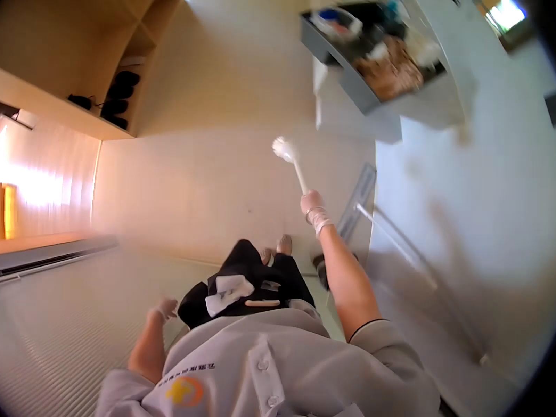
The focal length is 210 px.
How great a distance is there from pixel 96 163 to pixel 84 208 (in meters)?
0.42

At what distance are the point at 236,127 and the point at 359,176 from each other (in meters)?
0.93

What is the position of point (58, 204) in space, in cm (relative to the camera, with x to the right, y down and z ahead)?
(-216.0, -2.8, 126.7)

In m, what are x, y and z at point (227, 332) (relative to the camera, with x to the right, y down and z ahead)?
(-0.062, 0.161, 0.237)

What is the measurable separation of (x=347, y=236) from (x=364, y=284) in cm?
106.2

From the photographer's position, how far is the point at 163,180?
1.35 m

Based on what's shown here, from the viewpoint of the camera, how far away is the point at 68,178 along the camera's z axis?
50.79 inches

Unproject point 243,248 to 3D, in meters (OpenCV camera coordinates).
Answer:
(-0.131, 0.156, 0.810)

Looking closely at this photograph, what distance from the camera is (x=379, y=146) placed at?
134.3 centimetres

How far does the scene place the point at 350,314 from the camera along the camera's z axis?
1.140 feet

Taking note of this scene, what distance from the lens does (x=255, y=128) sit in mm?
1447

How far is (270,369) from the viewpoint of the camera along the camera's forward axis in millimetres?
169

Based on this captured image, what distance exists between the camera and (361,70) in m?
0.46

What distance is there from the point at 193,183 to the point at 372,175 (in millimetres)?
1265

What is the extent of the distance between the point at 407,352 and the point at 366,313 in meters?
0.13

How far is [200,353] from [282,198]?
4.193 ft

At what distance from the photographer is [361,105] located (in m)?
0.49

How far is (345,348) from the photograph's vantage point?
197 millimetres
